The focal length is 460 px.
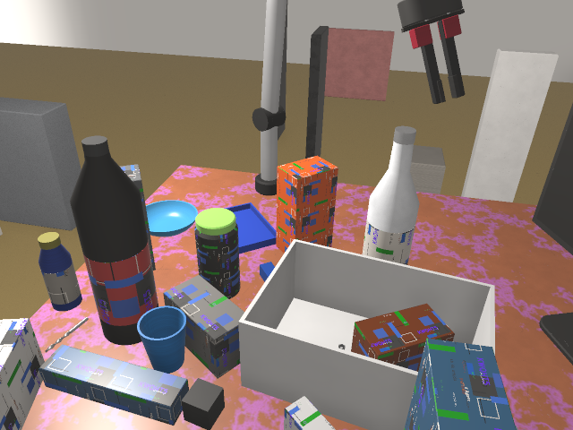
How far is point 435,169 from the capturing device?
2.056 metres

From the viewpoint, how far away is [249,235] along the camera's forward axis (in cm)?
95.1

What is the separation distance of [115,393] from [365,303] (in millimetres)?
386

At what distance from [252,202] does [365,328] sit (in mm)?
526

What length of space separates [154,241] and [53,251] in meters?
0.243

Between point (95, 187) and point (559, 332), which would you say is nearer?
point (95, 187)

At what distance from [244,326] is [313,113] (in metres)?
1.980

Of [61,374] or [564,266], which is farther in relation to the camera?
[564,266]

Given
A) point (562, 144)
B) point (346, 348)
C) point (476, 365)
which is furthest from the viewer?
point (562, 144)

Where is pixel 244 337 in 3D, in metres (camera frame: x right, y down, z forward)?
(-0.053, 0.155, 0.582)

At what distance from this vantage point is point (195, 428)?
0.577 m

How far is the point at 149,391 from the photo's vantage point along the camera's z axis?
0.579 metres

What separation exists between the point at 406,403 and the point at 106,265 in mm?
418

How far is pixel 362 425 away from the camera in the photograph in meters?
0.581

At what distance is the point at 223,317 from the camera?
640 mm

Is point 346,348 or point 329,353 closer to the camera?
point 329,353

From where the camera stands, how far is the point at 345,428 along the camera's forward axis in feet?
1.909

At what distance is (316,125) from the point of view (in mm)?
2462

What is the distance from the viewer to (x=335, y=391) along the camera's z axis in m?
0.569

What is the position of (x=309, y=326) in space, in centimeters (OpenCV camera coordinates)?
(3.6, 17.7, 73.0)

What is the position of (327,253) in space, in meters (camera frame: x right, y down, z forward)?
(0.064, 0.059, 0.716)

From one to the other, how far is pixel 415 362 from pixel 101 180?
0.471 meters

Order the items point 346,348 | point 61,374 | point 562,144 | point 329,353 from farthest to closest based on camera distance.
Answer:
point 562,144 → point 346,348 → point 61,374 → point 329,353
